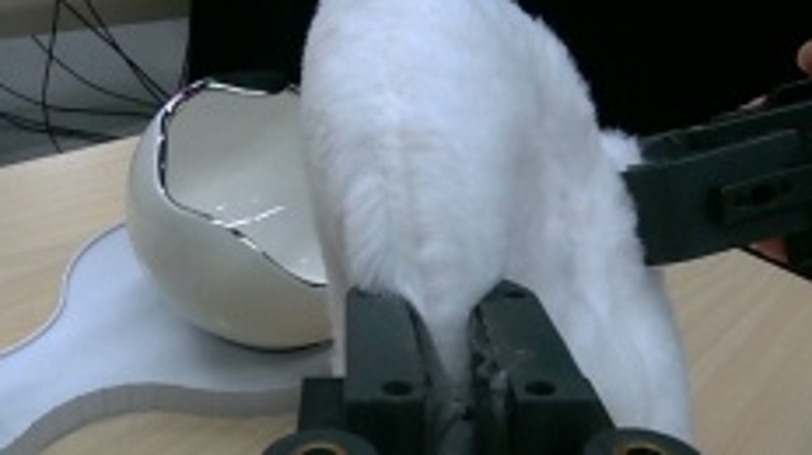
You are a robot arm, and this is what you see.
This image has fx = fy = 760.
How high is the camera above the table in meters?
0.234
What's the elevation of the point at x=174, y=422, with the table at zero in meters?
0.000
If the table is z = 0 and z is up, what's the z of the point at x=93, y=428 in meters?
0.000
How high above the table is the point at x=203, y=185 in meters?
0.097
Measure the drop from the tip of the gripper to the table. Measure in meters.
0.169
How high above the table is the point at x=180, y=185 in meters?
0.098
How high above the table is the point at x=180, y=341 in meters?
0.016
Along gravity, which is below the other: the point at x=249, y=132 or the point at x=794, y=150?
point at x=249, y=132
